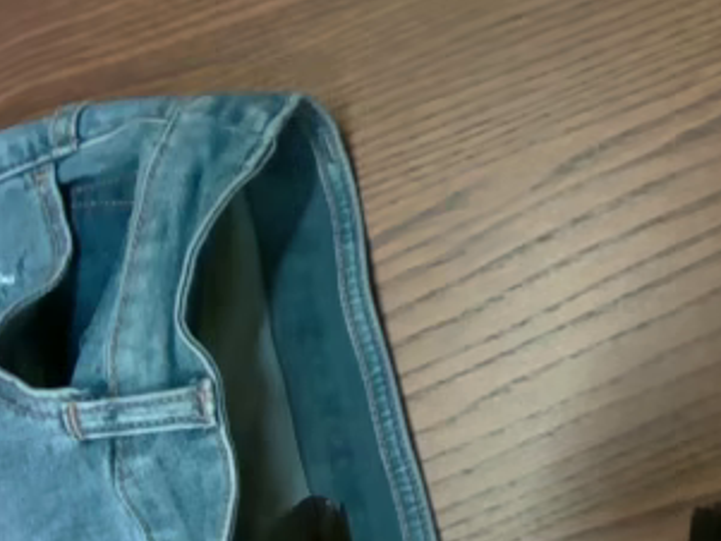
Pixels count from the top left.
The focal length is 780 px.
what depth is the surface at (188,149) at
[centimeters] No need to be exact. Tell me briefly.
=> Approximately 26 cm.
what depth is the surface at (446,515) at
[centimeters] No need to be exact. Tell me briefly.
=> Approximately 26 cm.
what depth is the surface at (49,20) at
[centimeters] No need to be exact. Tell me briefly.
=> Approximately 33 cm.
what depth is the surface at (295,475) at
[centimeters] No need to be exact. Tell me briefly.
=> Approximately 28 cm.
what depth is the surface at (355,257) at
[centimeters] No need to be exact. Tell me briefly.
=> Approximately 28 cm.
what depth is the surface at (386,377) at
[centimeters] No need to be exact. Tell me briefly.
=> Approximately 27 cm.
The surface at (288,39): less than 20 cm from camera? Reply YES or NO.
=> NO.
